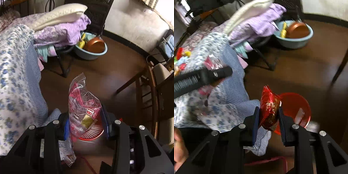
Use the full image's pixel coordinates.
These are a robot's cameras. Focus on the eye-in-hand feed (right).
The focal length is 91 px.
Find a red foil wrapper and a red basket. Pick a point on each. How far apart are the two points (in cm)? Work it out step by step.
Red foil wrapper: pixel (269, 108), depth ≈ 11.2 cm
Red basket: pixel (296, 108), depth ≈ 50.6 cm
Gap across the image ≈ 18.7 cm
Depth gap = 50.6 − 11.2 = 39.4 cm
Distance = √(gap across the image² + depth gap²) = √(18.7² + 39.4²) = 43.6 cm
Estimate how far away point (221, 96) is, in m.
0.287
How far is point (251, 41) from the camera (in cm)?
49.9
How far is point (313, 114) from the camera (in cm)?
52.1
